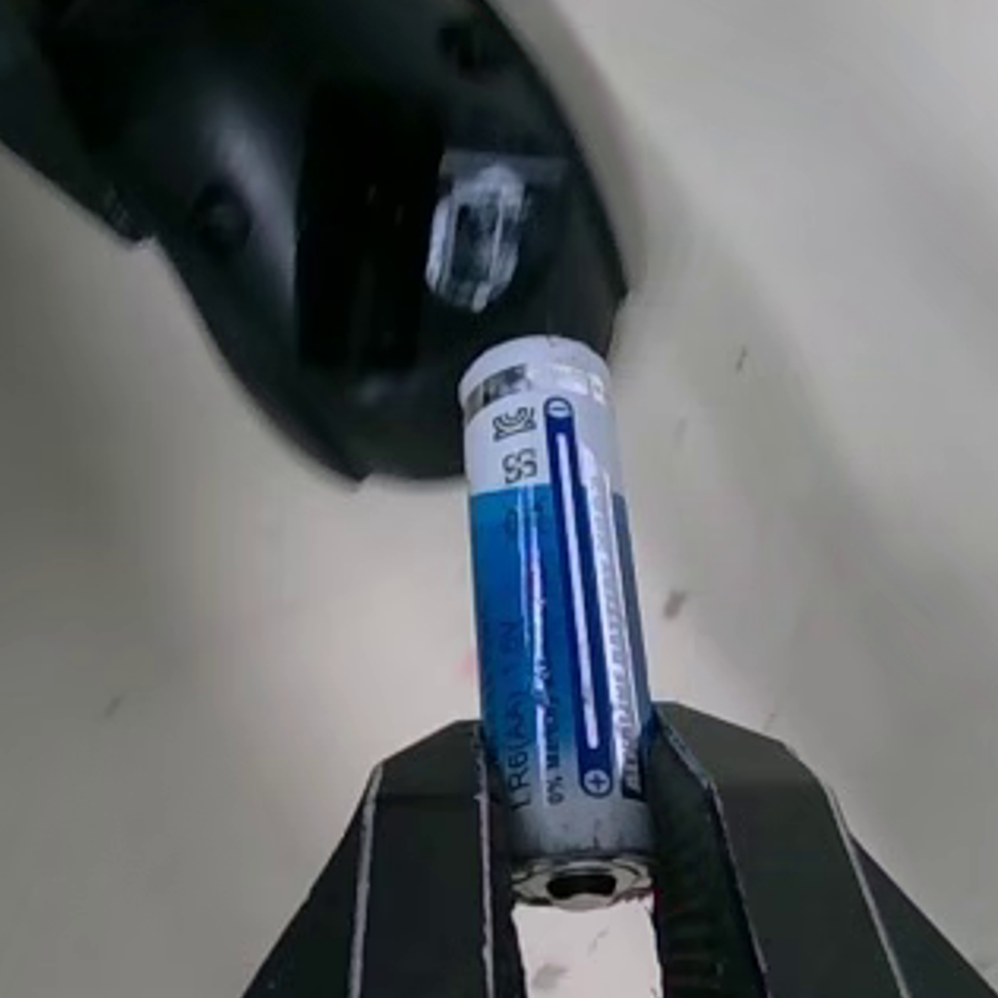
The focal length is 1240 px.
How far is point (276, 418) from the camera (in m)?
0.173
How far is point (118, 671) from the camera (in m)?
0.176
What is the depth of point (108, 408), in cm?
18.4
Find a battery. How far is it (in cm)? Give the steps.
Pixel: (544, 592)
Opposite edges: (476, 607), (637, 595)
Apparent span = sqrt((637 - 476)^2 + (607 - 595)^2) = 161 px
Physical span: about 1.3 cm
Depth = focal length * physical span / apparent span = 1240 * 1.3 / 161 = 10.0 cm
